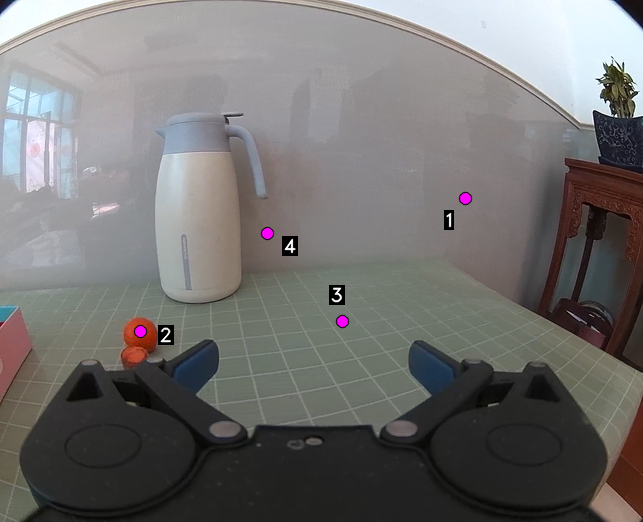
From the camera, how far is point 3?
Approximately 37.6 cm
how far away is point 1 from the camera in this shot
Approximately 63.5 cm
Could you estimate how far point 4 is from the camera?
Approximately 52.0 cm
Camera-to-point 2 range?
Approximately 26.6 cm
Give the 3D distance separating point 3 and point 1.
Approximately 47.8 cm
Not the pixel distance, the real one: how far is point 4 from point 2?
Approximately 30.1 cm
